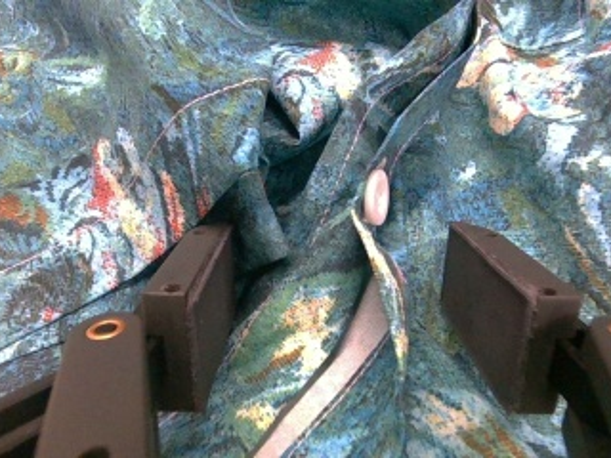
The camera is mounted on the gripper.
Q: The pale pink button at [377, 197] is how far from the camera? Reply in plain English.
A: Looks like 92 mm.
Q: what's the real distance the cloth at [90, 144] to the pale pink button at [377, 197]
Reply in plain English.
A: Around 66 mm.
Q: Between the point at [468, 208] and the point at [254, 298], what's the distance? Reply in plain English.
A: 57 mm or so.
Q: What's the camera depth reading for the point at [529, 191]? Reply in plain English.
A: Approximately 104 mm.
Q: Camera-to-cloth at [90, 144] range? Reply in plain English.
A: Somewhere near 94 mm.
